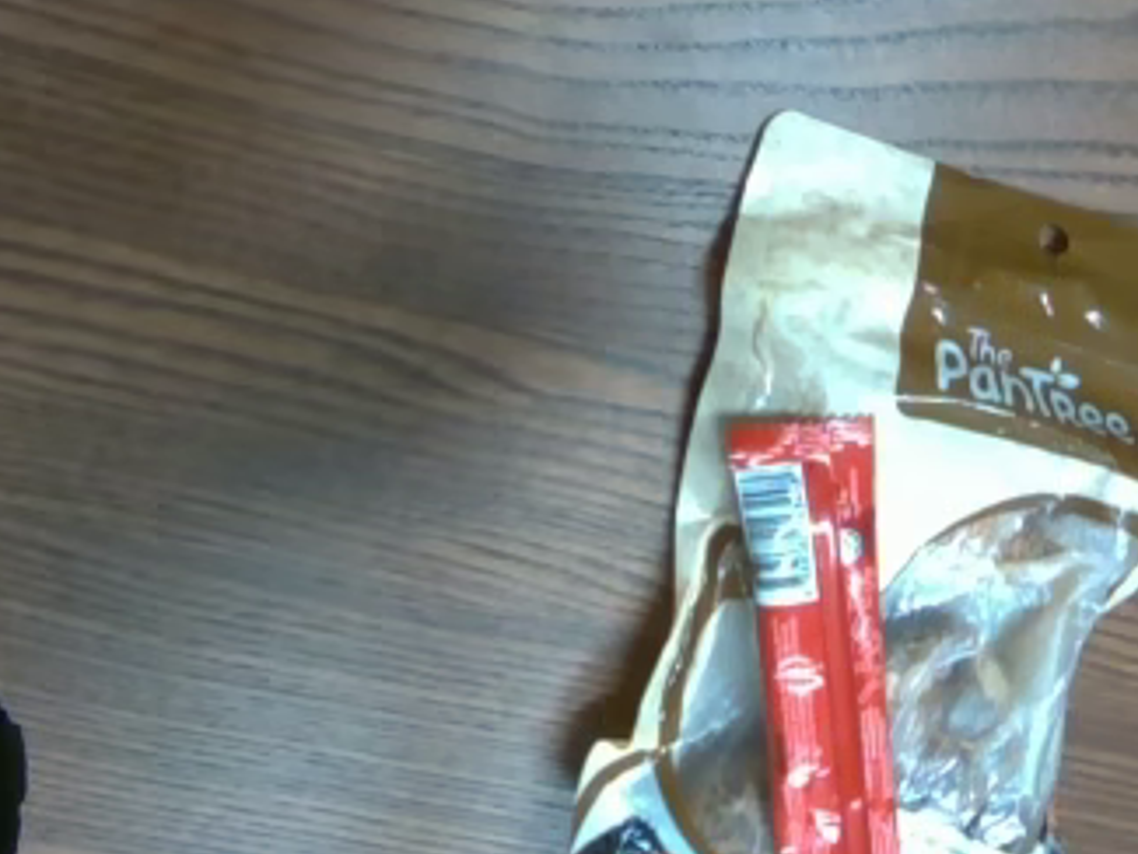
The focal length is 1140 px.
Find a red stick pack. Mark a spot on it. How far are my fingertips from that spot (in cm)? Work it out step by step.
Where the fingertips would meet: pixel (599, 753), depth: about 9.5 cm
Red stick pack: pixel (803, 467), depth: about 26.1 cm
Ahead = object depth - fingertip depth = 26.1 - 9.5 = 16.6 cm
Right of the fingertips: about 4.5 cm
Down from the fingertips: about -0.7 cm
Distance = sqrt(ahead^2 + right^2 + down^2) = sqrt(16.6^2 + 4.5^2 + (-0.7)^2) = 17.2 cm
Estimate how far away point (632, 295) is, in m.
0.277
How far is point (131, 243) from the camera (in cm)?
26.2
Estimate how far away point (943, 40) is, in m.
0.270
